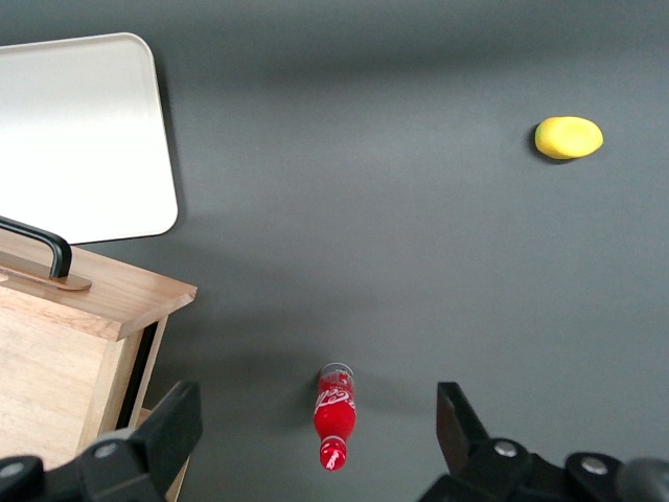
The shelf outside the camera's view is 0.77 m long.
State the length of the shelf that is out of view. 0.77 m
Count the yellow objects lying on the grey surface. One
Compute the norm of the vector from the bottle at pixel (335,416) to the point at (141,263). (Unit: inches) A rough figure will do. roughly 14 inches
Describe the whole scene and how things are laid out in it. A grey surface holds a white tray at the upper left, a light wooden box with a black handle below it, a red bottle near the bottom centre and a yellow lemon-like object at the upper right. Black gripper parts show along the bottom edge. Much of the surface between the objects is empty.
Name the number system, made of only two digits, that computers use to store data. Binary
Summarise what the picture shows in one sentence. A robot's camera looks down on a grey surface with a white tray, a wooden box, a red bottle and a yellow lemon-like object.
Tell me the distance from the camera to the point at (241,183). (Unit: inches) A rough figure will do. roughly 22 inches
